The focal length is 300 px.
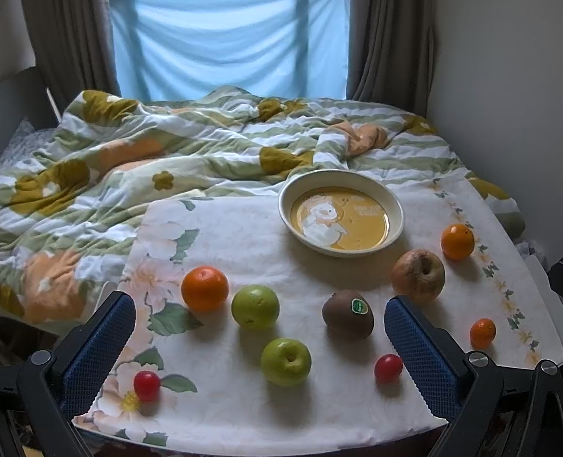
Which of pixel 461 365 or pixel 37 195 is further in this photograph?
pixel 37 195

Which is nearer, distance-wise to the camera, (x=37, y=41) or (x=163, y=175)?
(x=163, y=175)

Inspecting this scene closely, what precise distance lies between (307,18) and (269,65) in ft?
1.142

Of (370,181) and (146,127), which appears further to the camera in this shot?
(146,127)

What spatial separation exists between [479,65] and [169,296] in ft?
4.369

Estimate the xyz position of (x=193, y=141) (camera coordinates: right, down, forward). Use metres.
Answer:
(-0.308, -0.307, 0.984)

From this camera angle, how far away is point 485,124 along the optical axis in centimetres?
94.7

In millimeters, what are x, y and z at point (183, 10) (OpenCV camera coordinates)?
(-494, -1131, 1173)

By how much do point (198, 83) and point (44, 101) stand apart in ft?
2.963

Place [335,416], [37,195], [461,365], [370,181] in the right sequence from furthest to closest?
[37,195], [370,181], [335,416], [461,365]

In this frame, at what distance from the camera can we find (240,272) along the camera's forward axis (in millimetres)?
399

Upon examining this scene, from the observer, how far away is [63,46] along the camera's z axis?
97.0cm

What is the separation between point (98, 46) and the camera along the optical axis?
1.063 meters

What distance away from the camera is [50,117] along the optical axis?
1.183 metres

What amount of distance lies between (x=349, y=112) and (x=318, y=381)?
120.6 centimetres

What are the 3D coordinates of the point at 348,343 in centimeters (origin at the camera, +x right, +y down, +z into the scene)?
(7.9, 13.4, 32.4)

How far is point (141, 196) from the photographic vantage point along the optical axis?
77.6 cm

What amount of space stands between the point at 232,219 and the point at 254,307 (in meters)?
0.200

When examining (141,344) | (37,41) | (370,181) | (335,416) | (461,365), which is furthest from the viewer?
(37,41)

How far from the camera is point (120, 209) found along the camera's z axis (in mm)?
751

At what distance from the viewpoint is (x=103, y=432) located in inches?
8.30

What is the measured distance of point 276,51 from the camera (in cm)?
139.7

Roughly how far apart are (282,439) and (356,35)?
159.0cm
